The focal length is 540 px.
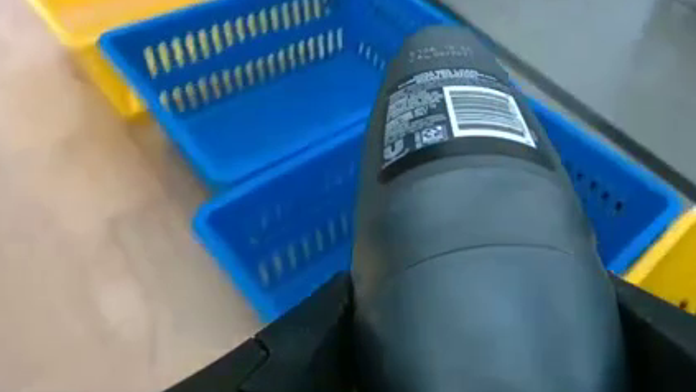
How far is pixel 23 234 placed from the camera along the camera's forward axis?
259 millimetres

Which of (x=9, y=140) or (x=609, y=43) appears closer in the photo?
(x=9, y=140)

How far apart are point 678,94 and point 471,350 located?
6.652 ft

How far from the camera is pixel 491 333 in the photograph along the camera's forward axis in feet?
0.222

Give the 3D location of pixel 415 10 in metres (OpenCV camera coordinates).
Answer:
(0.037, -0.099, 0.283)

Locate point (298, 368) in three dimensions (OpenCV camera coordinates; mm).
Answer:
(-6, 21, 67)

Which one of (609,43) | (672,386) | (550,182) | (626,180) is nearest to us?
(672,386)

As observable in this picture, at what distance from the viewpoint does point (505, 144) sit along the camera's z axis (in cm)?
9.0

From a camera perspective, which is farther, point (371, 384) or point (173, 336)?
point (173, 336)

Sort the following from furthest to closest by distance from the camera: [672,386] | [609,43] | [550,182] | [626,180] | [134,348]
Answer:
[609,43]
[134,348]
[626,180]
[550,182]
[672,386]

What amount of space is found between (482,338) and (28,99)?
326 millimetres

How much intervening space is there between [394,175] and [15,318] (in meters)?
0.204

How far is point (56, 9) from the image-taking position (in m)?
0.334

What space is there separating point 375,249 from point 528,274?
25mm

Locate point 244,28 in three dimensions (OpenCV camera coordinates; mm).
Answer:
(-54, -89, 294)

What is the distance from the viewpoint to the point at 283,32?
0.308 metres

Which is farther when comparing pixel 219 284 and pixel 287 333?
pixel 219 284

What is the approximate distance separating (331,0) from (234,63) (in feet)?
0.223

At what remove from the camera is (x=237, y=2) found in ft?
0.934

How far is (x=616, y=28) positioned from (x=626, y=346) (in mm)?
2279

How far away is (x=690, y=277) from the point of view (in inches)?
7.59

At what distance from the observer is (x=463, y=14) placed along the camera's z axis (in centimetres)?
203.6

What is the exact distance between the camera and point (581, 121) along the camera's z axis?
1607 mm
